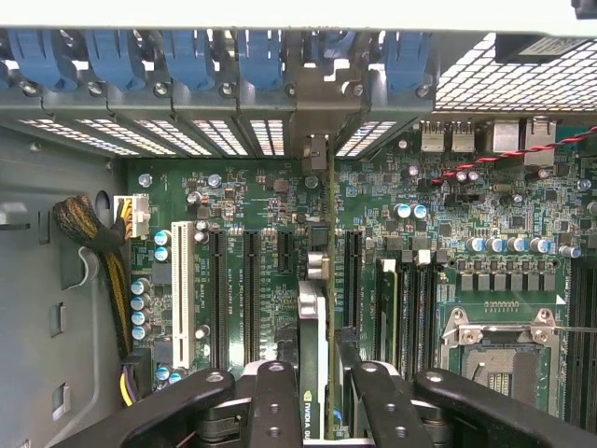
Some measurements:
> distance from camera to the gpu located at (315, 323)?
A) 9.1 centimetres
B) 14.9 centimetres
B
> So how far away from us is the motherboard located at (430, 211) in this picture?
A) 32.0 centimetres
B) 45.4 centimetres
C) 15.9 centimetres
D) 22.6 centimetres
D
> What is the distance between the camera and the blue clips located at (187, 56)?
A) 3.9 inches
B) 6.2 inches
A
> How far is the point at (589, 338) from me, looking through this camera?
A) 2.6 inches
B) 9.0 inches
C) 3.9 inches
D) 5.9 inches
B
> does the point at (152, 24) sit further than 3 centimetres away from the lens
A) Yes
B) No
A
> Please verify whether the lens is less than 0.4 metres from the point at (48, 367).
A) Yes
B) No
A
